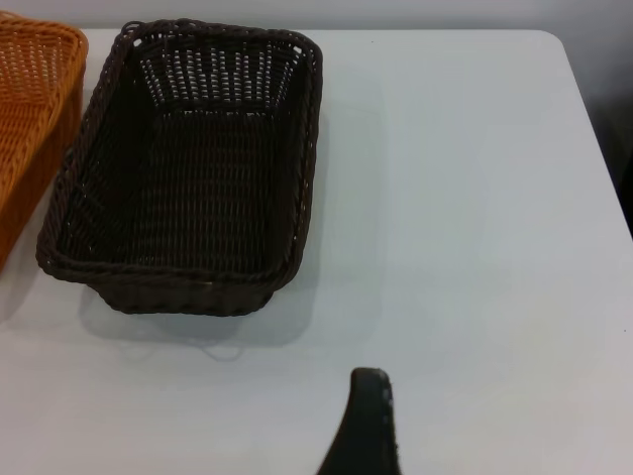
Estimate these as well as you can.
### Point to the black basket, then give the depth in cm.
(189, 166), 61 centimeters

